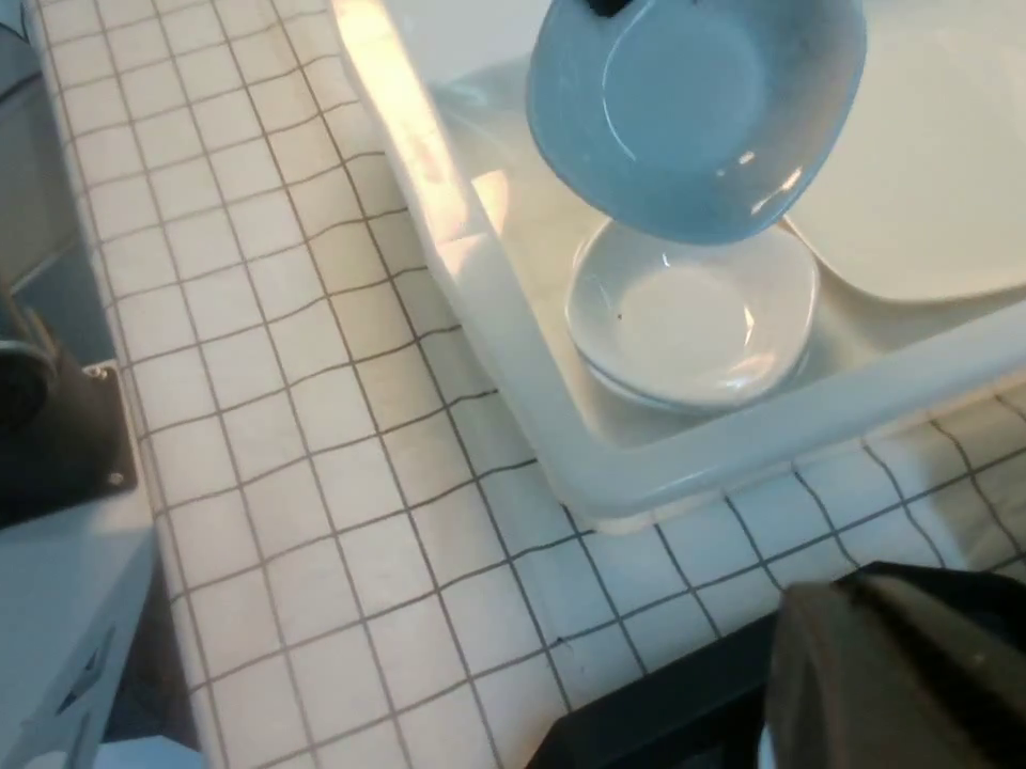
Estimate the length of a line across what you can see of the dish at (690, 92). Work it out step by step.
Real size ≈ 13.3 cm
Edges: (529, 122), (842, 122)
Size in the image = 842 - 529 = 313 px
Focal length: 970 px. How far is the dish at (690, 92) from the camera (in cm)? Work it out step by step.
Depth = focal length × real size / size in the image = 970 × 13.3 / 313 = 41.2 cm
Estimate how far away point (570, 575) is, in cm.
48.3
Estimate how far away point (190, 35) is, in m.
0.674
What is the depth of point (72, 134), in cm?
63.7
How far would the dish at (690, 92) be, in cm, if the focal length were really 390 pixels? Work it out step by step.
Depth = focal length × real size / size in the image = 390 × 13.3 / 313 = 16.6 cm
